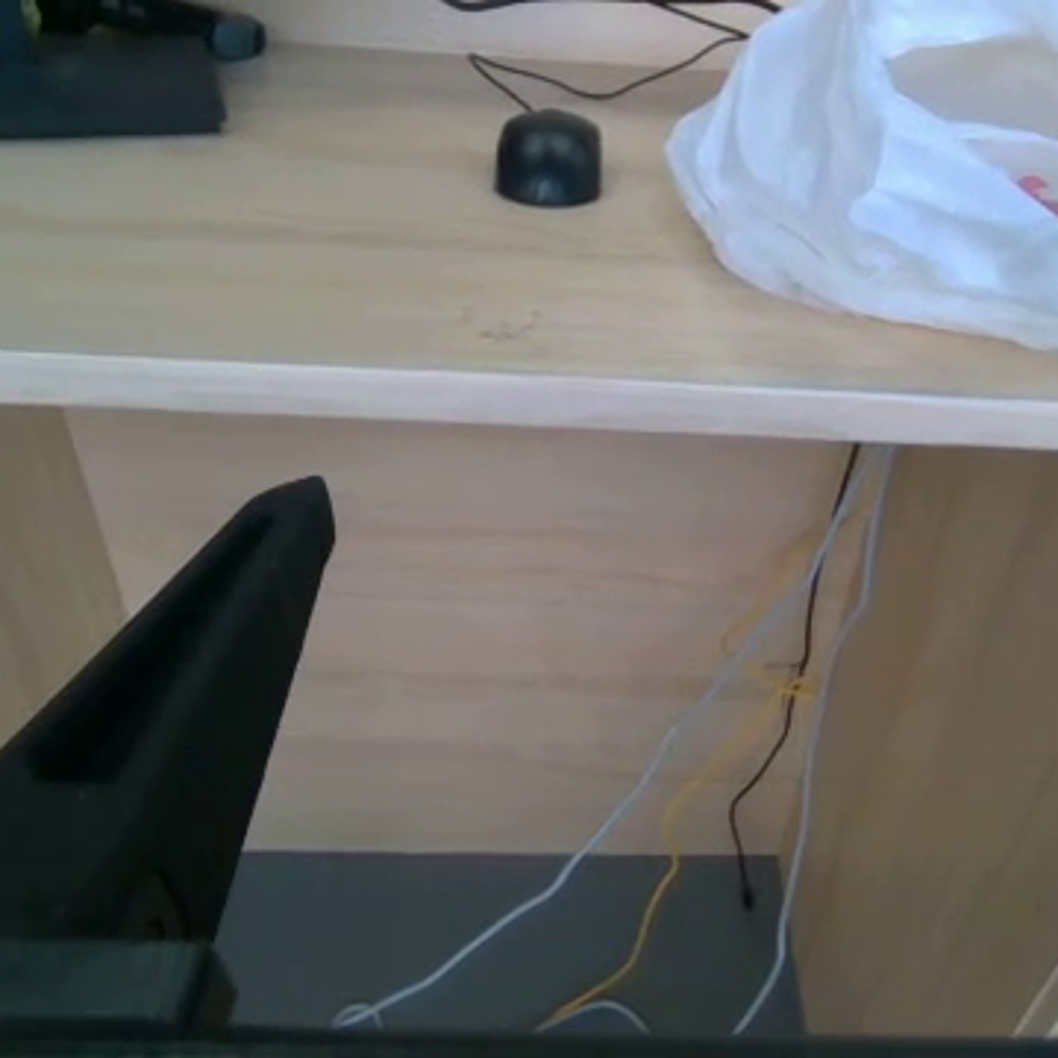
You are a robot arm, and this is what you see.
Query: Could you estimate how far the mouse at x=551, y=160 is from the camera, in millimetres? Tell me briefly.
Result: From the lens, the mouse at x=551, y=160 is about 429 millimetres away.
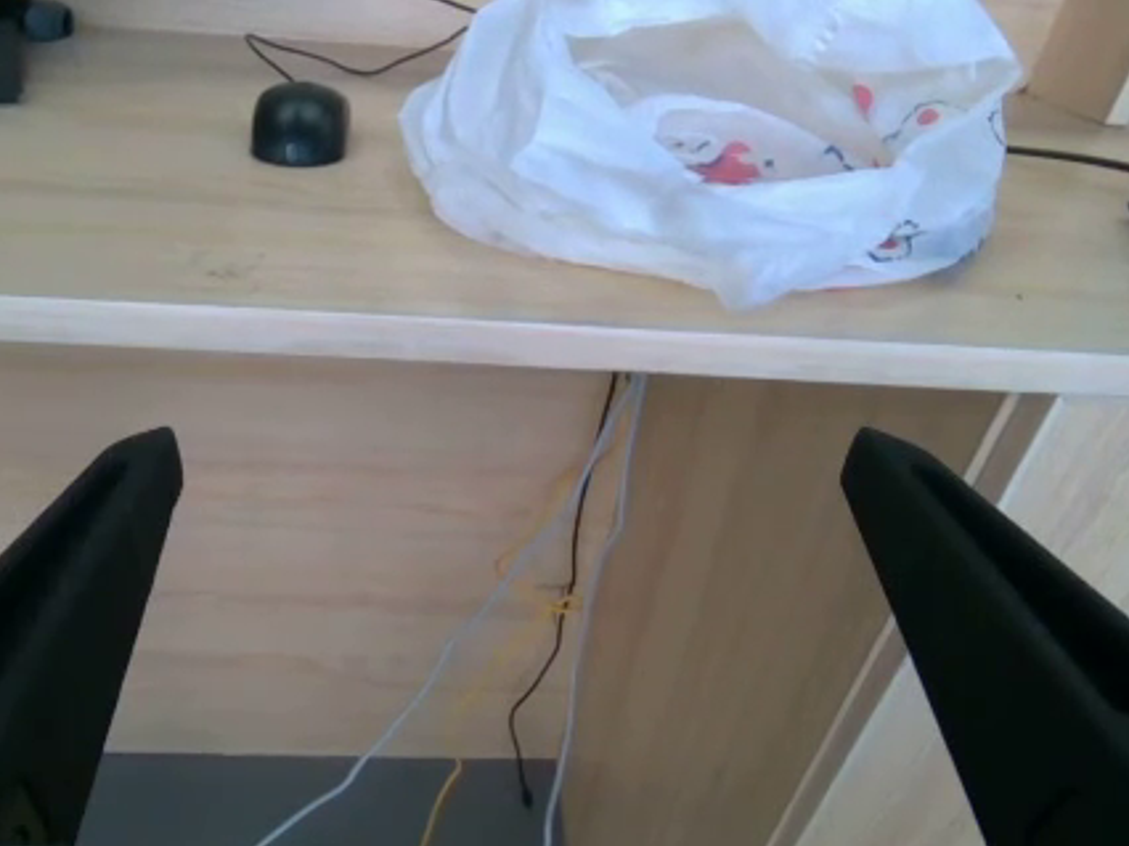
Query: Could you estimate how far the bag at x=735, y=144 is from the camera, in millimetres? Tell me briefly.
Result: From the lens, the bag at x=735, y=144 is about 430 millimetres away.
